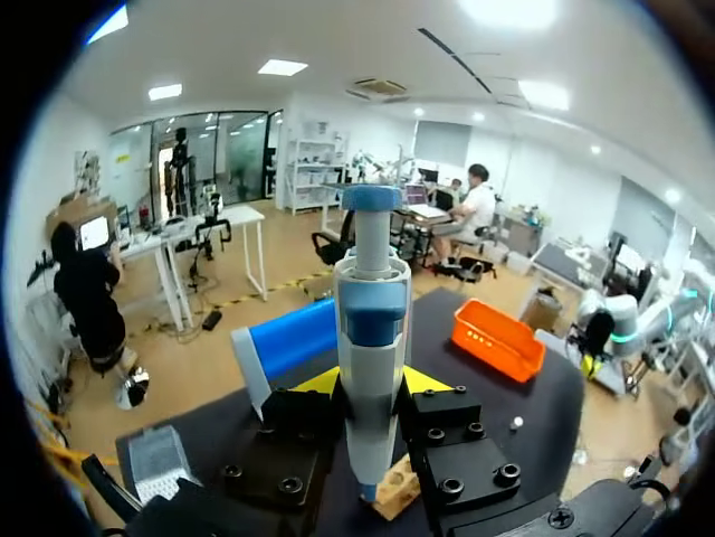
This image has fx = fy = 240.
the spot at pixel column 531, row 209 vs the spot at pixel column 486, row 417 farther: spot at pixel column 531, row 209
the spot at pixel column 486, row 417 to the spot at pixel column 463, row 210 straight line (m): 2.26
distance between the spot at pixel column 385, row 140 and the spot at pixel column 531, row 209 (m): 3.71
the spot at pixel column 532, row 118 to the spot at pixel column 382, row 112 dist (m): 3.43
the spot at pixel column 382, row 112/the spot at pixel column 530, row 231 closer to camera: spot at pixel column 530, row 231
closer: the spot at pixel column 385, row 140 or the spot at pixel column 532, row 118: spot at pixel column 532, row 118
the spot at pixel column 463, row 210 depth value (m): 2.30
